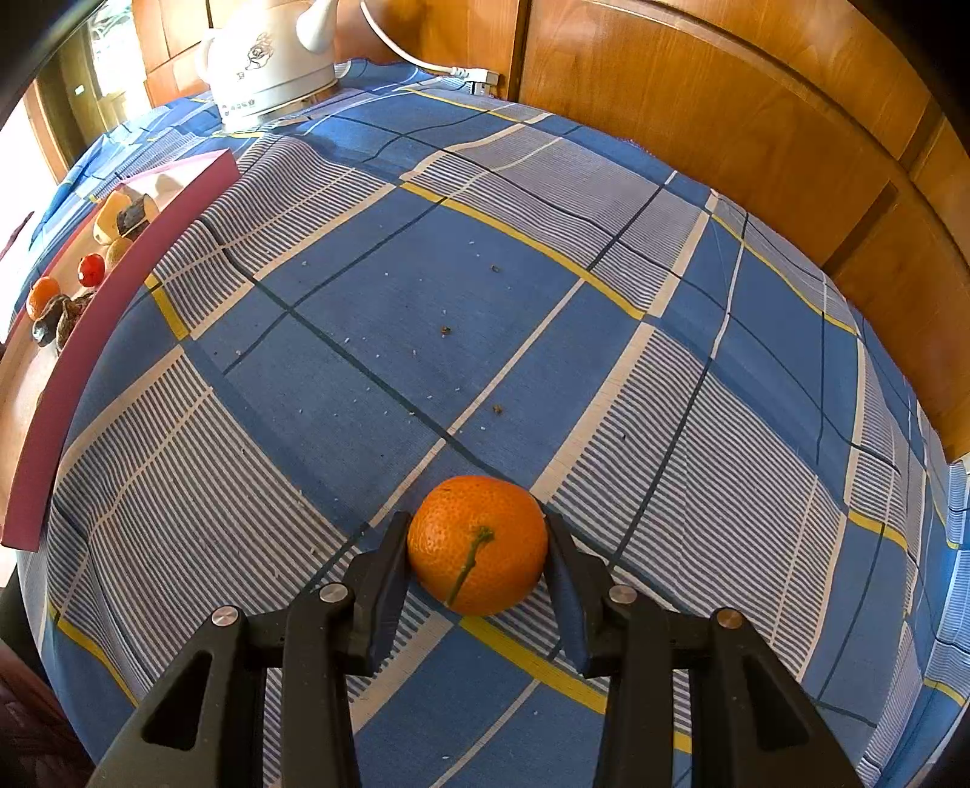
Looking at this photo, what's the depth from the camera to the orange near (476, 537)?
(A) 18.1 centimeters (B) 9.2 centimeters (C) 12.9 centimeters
(B) 9.2 centimeters
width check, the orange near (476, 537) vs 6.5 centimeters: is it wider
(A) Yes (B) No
(B) No
